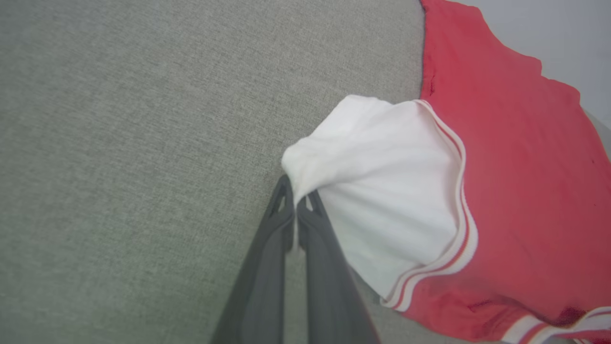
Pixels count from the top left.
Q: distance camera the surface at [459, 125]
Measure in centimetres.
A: 20.7 cm.
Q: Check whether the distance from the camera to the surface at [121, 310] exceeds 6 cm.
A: Yes.
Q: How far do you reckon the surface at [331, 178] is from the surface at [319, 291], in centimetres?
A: 5.6 cm.
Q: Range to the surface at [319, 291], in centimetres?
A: 6.0 cm.
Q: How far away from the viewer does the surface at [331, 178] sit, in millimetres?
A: 109 mm.
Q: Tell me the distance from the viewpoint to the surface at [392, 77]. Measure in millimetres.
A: 201 mm.
